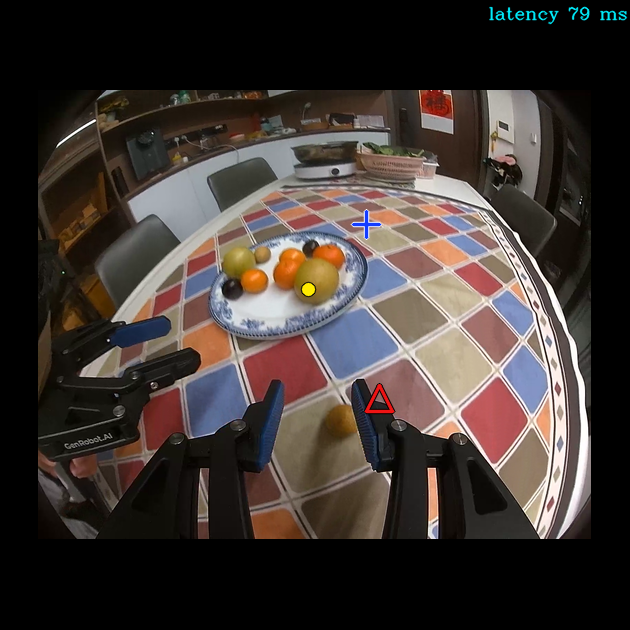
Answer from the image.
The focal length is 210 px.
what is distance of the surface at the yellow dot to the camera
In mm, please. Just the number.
218

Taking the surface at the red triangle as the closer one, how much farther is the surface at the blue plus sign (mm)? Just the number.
196

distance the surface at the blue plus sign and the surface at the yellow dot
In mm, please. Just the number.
240

